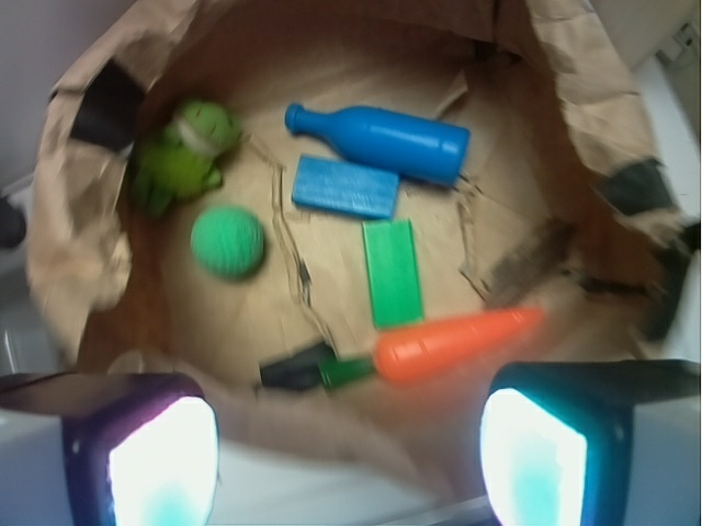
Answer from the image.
Along the camera's viewing axis, the point at [518, 146] is 9 in out.
Between the point at [599, 180] and the point at [484, 52], the distance is 5 in.
From the viewpoint of this photo, the point at [414, 281] is 8 in away.
Relative to the camera, the point at [599, 180] sits at a depth of 5 in.
The distance from the camera to the point at [258, 182] is 9 in.
From the viewpoint of this photo, the point at [155, 239] is 9 in away.
The camera is separated from the point at [240, 186] by 9 in.
